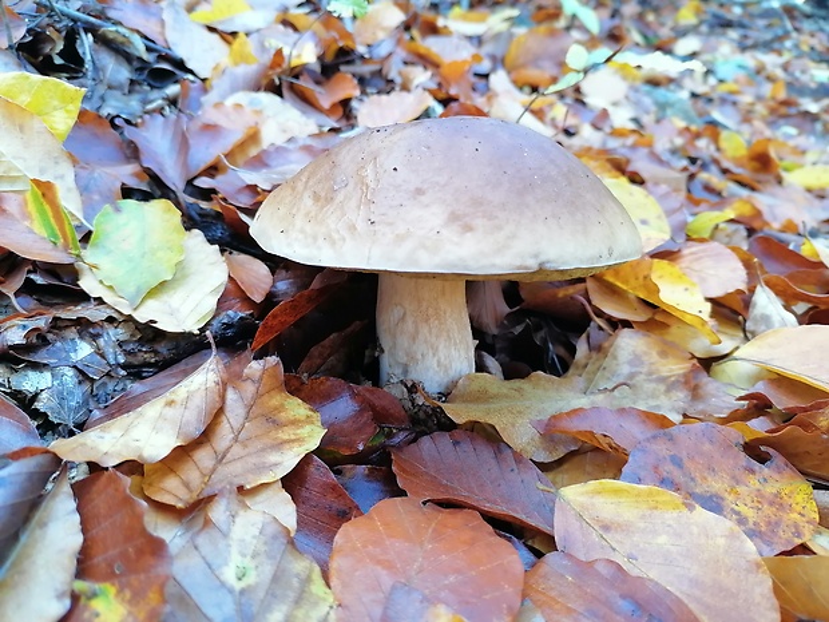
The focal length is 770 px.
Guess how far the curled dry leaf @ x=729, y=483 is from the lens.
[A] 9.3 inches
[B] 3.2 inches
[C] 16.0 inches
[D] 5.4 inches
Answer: A
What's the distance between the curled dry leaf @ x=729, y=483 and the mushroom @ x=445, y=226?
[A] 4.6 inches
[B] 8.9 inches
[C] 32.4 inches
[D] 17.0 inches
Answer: A
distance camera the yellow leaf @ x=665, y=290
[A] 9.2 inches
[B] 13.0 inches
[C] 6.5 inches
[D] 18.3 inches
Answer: B
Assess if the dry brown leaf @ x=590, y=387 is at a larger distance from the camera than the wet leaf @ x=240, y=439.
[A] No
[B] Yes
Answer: B
